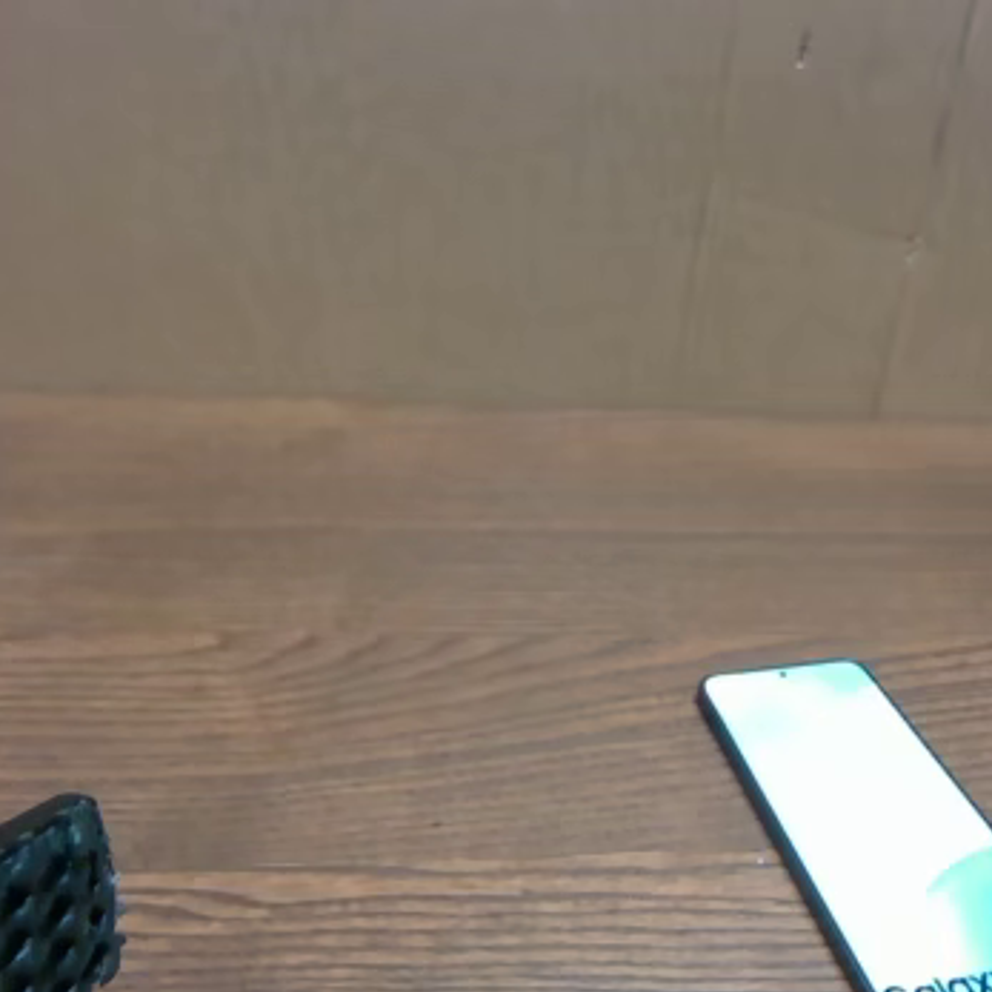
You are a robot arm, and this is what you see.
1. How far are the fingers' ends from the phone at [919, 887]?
Something like 24.3 cm.
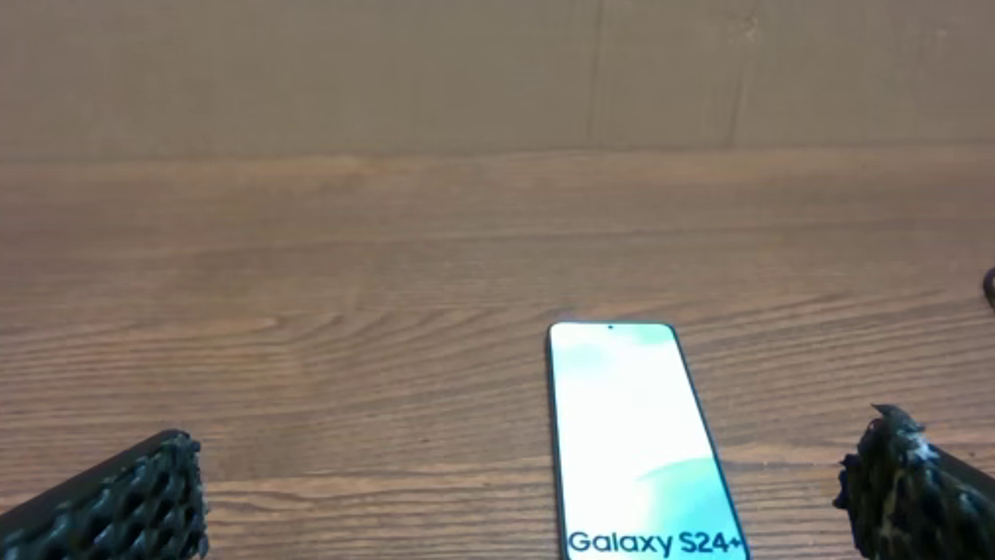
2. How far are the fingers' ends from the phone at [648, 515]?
Something like 20.1 cm.
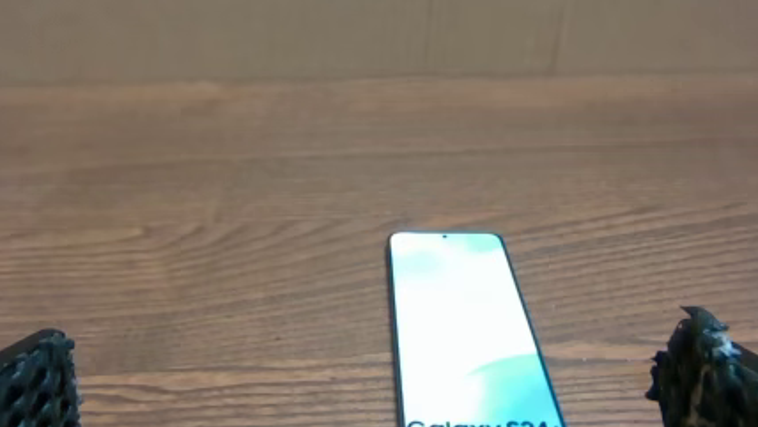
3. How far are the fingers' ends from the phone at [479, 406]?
Something like 20.1 cm.
